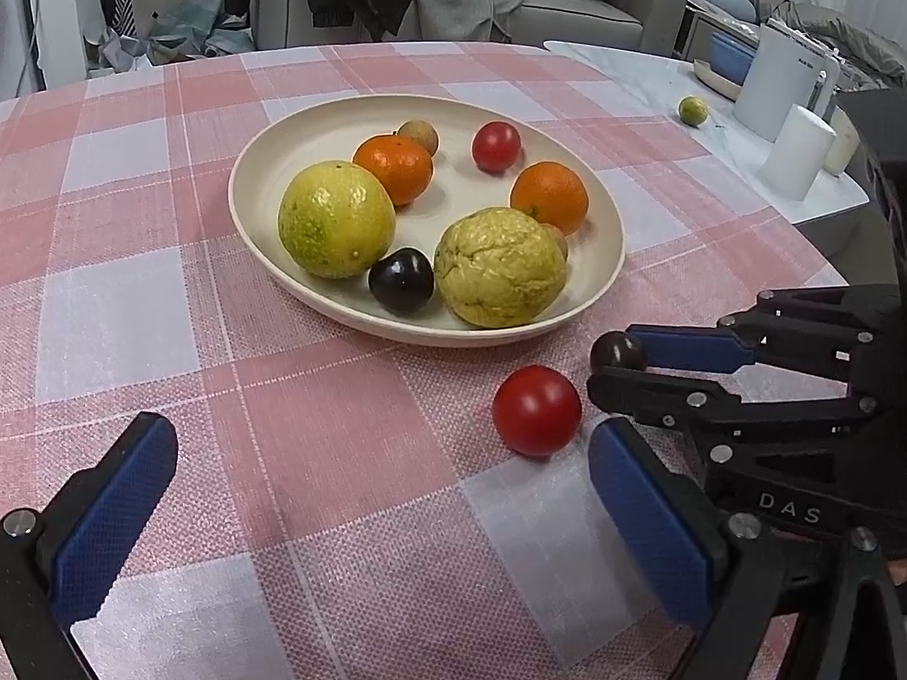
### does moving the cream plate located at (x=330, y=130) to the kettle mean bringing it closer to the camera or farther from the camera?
Farther.

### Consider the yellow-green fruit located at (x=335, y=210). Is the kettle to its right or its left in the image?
Right.

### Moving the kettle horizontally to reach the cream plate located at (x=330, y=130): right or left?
Left.

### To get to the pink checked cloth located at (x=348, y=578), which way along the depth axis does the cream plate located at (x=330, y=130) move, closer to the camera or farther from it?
Closer.

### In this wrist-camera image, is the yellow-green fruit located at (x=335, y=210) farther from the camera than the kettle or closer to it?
Closer.

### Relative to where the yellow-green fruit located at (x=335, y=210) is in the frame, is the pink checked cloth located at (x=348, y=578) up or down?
Down.

